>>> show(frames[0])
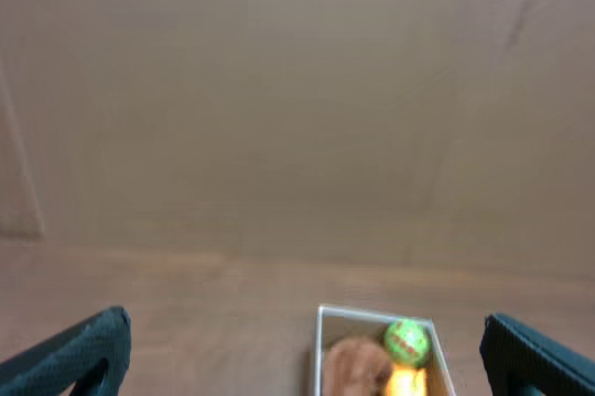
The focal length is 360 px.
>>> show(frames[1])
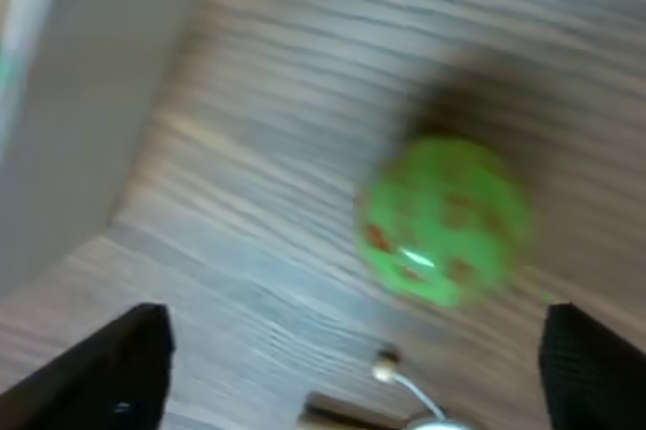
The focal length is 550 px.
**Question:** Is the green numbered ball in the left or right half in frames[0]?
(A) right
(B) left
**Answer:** A

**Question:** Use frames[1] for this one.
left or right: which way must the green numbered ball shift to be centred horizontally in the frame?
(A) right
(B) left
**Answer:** B

